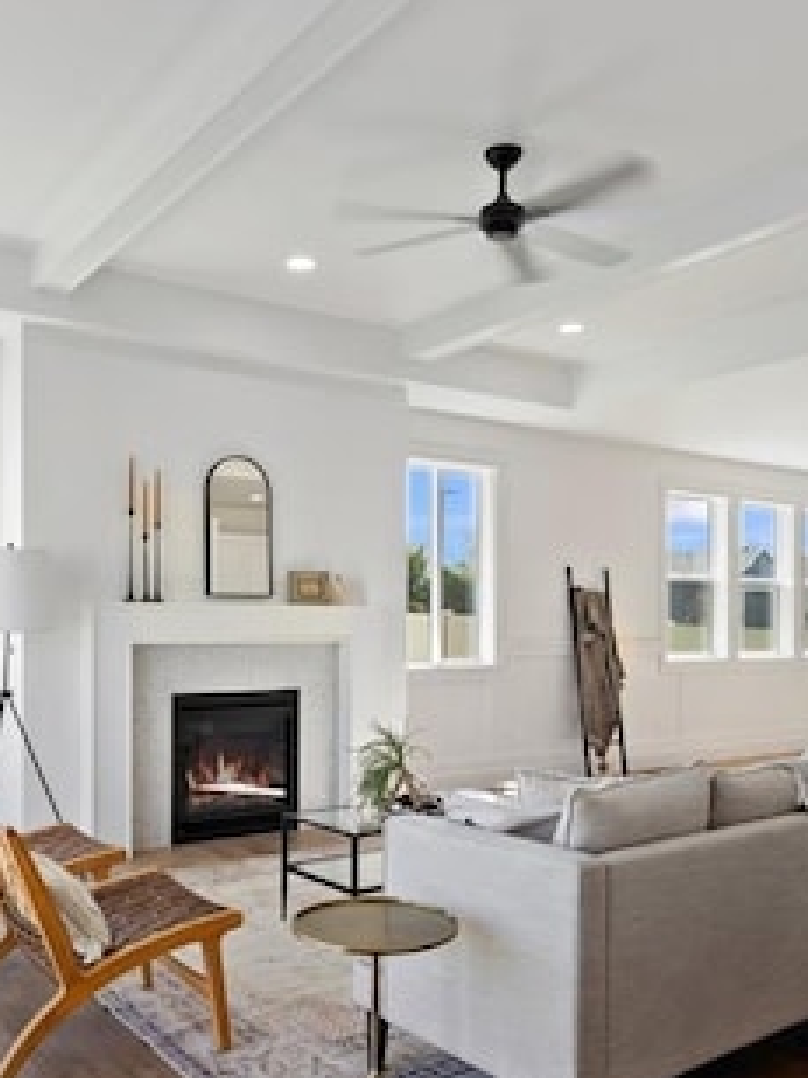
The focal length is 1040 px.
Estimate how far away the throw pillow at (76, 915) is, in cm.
284.6
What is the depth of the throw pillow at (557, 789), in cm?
283.4
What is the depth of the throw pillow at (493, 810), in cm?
272.7
